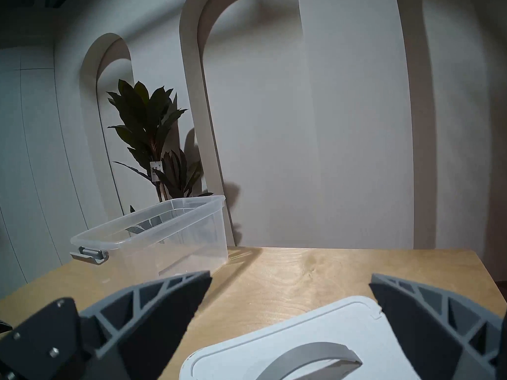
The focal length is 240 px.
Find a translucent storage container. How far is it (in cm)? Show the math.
Pixel: (175, 236)
Edge pixels: (74, 257), (224, 229)
Span in pixels = sqrt((224 - 74)**2 + (257 - 229)**2) = 153 px
Physical span ~ 29.3 cm
Depth = focal length * physical span / span in pixels = 240 * 29.3 / 153 = 46.0 cm
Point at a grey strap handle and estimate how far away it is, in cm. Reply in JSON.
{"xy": [302, 355], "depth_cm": 23.2}
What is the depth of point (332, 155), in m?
1.328
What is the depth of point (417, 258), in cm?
47.2
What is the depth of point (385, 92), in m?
1.142
